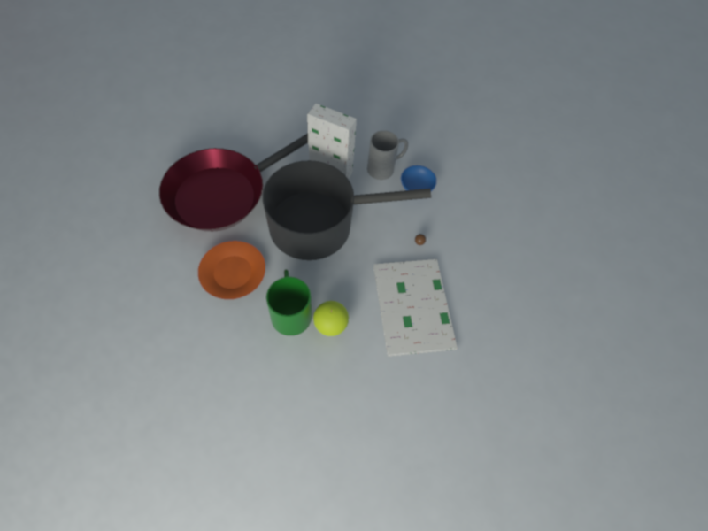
> the depth at the book at (413, 308)? Roughly is fine.
1.1 m
> Please tell me the depth of the spot at pixel (123, 269) as seen from the camera. Roughly is fine.
1.1 m
> Please tell me the depth of the mug at (384, 160) as seen from the camera. Roughly is fine.
1.2 m
> If I drew a straight line from the book at (413, 308) to the pan at (216, 187), how long would it be? Roughly is fine.
0.6 m
> how far apart the plate at (231, 270) and the mug at (384, 160)
Roughly is fine.
0.4 m
> Say which is more distant from the camera: the spot at pixel (484, 400) or the pan at (216, 187).
The pan at (216, 187)
> please estimate depth for the spot at pixel (241, 73)
Roughly is fine.
1.4 m
> How far from the camera would you say the plate at (231, 270) is? Roughly is fine.
1.1 m
